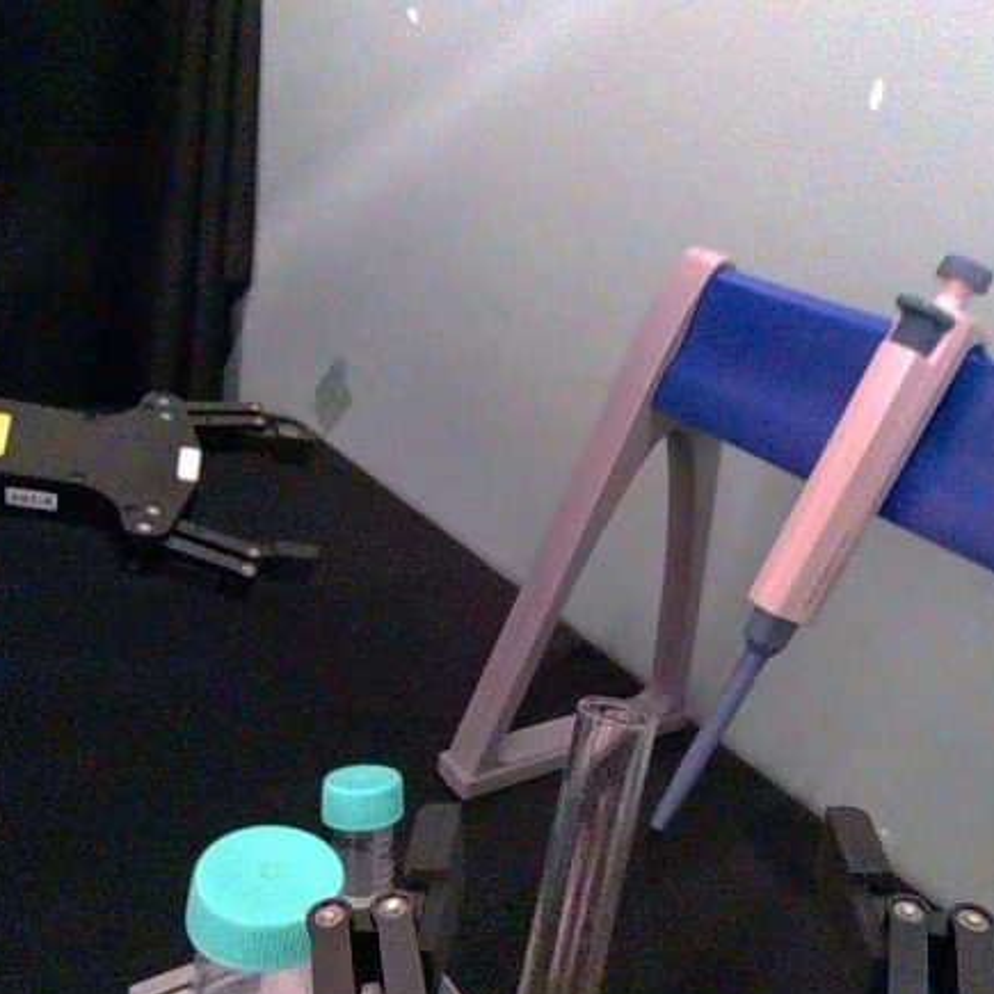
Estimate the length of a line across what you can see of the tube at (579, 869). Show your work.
Actual size ≈ 1.8 cm
Edge pixels: (545, 862), (624, 879)
Size in the image = √((624 - 545)² + (879 - 862)²) = 81 px
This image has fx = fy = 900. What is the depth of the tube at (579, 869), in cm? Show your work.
Distance from the camera = focal length × actual size / size in the image = 900 × 1.8 / 81 = 20.0 cm
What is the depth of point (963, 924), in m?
0.133
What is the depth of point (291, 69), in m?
0.833
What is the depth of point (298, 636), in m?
0.536
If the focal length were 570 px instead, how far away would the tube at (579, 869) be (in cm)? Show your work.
Distance from the camera = focal length × actual size / size in the image = 570 × 1.8 / 81 = 12.7 cm
